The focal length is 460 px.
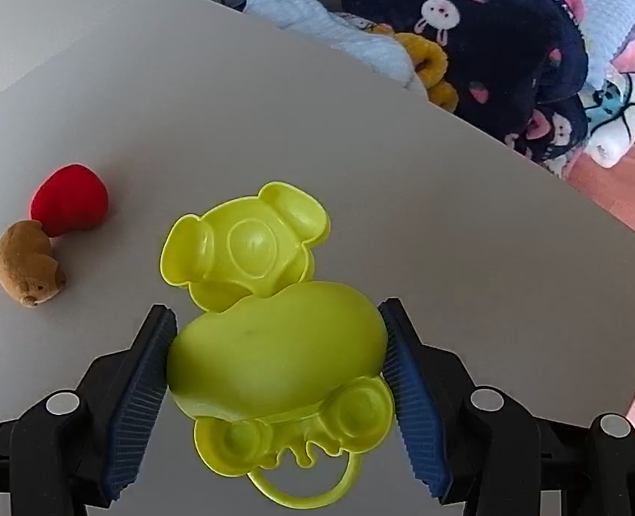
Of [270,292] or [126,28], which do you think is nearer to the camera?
[270,292]

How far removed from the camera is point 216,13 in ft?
1.160

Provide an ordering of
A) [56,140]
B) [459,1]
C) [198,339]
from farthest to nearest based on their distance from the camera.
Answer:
1. [459,1]
2. [56,140]
3. [198,339]

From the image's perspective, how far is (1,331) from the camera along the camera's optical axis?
0.670 feet

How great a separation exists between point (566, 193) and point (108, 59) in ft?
1.178

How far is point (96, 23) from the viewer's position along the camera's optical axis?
0.353m

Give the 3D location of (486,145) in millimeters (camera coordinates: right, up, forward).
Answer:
(102, 64, 253)

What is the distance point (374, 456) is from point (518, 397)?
6.7cm

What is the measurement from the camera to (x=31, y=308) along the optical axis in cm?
21.1

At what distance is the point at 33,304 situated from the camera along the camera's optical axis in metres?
0.202

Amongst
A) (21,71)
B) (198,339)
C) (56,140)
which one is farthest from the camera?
(21,71)

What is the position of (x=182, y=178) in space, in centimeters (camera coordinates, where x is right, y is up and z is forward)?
(-7.8, 4.5, 25.3)

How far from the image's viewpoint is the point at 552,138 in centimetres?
42.3

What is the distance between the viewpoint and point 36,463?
0.058 metres

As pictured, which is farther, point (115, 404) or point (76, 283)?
point (76, 283)

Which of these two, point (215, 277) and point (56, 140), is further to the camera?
point (56, 140)

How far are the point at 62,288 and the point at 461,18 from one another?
15.93 inches

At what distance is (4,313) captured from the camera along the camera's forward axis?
0.210 m

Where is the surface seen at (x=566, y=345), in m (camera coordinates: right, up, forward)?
(0.116, -0.044, 0.188)

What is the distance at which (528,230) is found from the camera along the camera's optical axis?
0.221m

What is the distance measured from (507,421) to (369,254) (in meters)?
0.151

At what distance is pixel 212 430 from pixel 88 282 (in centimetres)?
15.5

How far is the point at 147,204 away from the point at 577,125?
17.69 inches
